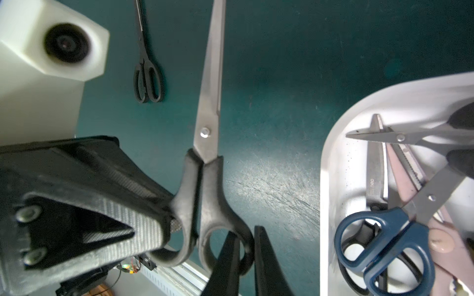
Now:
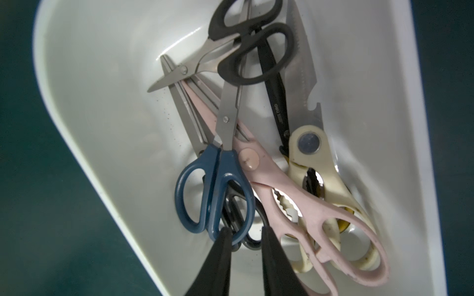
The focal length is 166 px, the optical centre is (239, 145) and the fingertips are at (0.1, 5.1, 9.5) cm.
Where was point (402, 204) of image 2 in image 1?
out of view
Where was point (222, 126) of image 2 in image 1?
[424, 201]
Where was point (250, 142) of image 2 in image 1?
[449, 227]
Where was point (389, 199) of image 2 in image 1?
out of view
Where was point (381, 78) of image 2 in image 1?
out of view
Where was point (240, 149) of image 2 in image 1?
[433, 227]
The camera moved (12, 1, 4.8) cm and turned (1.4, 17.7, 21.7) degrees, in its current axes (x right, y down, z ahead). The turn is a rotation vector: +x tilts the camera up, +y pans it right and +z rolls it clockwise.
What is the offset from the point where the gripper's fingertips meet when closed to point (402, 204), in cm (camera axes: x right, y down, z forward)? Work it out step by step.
In image 1: out of view, so can't triangulate
Estimated depth ≈ 8.9 cm
Right of the camera ≈ 8.7 cm
Down from the camera ≈ 3.0 cm
Offset = (right, down, depth) − fingertips = (8.7, 3.0, 8.9) − (0.1, 5.1, 9.5) = (8.6, -2.1, -0.6) cm
Between the fingers? no
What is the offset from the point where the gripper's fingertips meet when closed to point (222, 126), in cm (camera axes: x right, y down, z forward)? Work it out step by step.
In image 1: (424, 201)
Lens distortion: small
Corrected for the turn = (424, 201) rotated by (-1.4, -17.7, -21.7) degrees = (343, 144)
Disparity in x = 343 − 222 = 121 px
Pixels from centre = 343 − 239 = 104 px
Depth = (focal length × move right − pixels from centre × move ahead) ÷ disparity = (166 × 12 − 104 × 4.8) ÷ 121 = (1992 − 499.2) ÷ 121 = 1492.8 ÷ 121 = 12.3 cm
Right of the camera = (x − centre x) × depth ÷ focal length = (222 − 239) × 12.3 ÷ 166 = -1.3 cm
Down from the camera = (y − centre y) × depth ÷ focal length = (126 − 145) × 12.3 ÷ 166 = -1.4 cm
Offset = (right, down, depth) − fingertips = (-1.3, -1.4, 12.3) − (0.1, 5.1, 9.5) = (-1.4, -6.5, 2.8) cm
Between the fingers? no
